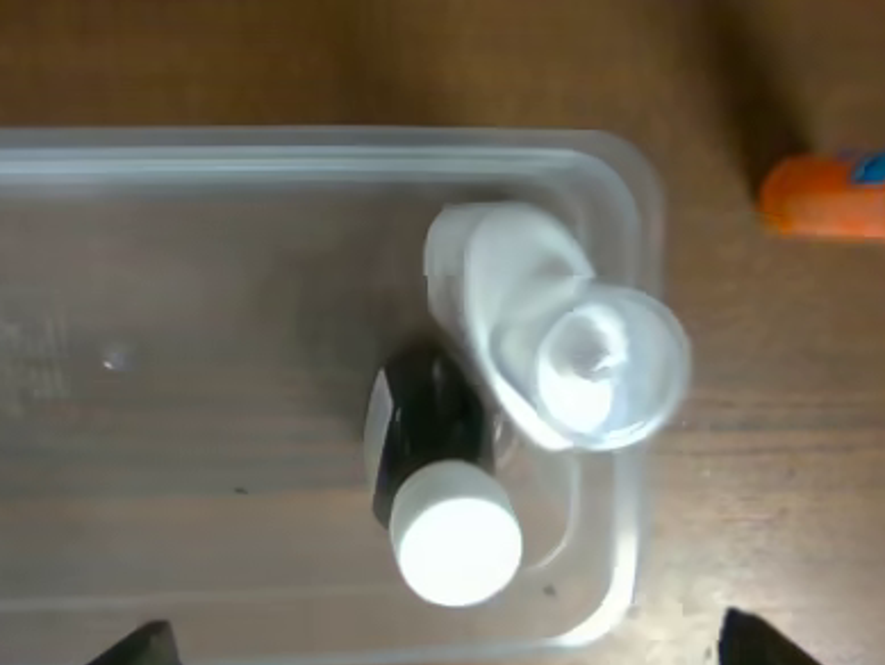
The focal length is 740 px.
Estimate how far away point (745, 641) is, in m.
0.087
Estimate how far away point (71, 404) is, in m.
0.272
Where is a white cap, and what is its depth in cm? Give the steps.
Pixel: (456, 522)
Endpoints: (431, 464), (477, 603)
Size in pixels = √((477 - 431)² + (603 - 464)²) = 146 px
Actual size ≈ 3.7 cm
Depth = focal length · actual size / size in pixels = 740 · 3.7 / 146 = 18.8 cm
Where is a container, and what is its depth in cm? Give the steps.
Pixel: (51, 335)
Endpoints: (177, 131), (182, 652)
Size in pixels = √((182 - 177)² + (652 - 131)²) = 521 px
Actual size ≈ 20.2 cm
Depth = focal length · actual size / size in pixels = 740 · 20.2 / 521 = 28.7 cm
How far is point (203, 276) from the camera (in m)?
0.264
